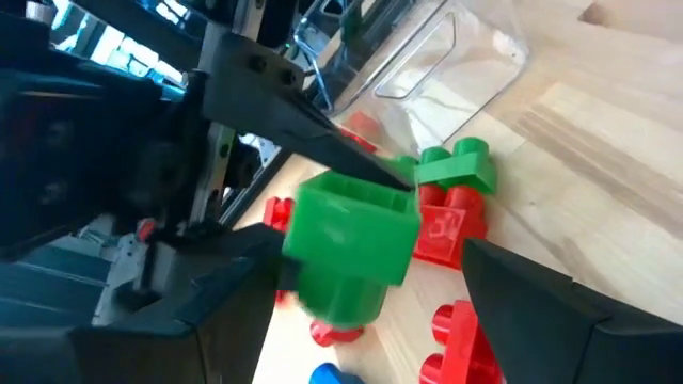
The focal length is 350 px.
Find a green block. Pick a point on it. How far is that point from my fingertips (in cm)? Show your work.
Where the fingertips would meet: pixel (376, 256), depth ~ 11.0 cm
Green block: pixel (463, 170), depth ~ 25.2 cm
Ahead = object depth - fingertip depth = 25.2 - 11.0 = 14.2 cm
Right of the fingertips ~ 7.7 cm
Down from the fingertips ~ -3.8 cm
Straight-line distance = sqrt(ahead**2 + right**2 + down**2) = sqrt(14.2**2 + 7.7**2 + (-3.8)**2) = 16.6 cm
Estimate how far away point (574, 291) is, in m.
0.07
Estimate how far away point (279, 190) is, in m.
0.54
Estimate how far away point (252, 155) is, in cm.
17.2
